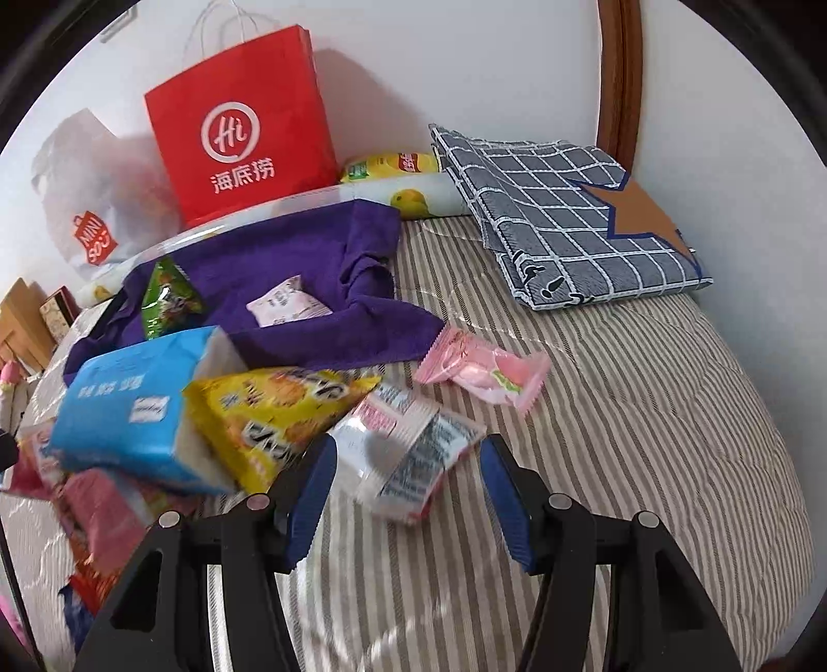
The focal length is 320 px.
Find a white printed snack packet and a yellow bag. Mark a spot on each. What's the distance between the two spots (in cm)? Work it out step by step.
White printed snack packet: at (397, 444), depth ≈ 14.2 cm
Yellow bag: at (259, 418), depth ≈ 13.0 cm
Gap in the image plane ≈ 6.3 cm
Depth gap = 14.2 - 13.0 = 1.2 cm
Straight-line distance = √(gap in the image plane² + depth gap²) = √(6.3² + 1.2²) = 6.4 cm
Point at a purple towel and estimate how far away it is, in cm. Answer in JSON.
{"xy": [388, 327], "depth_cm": 19.7}
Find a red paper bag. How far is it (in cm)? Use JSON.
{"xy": [239, 124], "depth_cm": 26.7}
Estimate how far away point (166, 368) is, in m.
0.13
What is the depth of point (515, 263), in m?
0.23
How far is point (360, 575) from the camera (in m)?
0.12
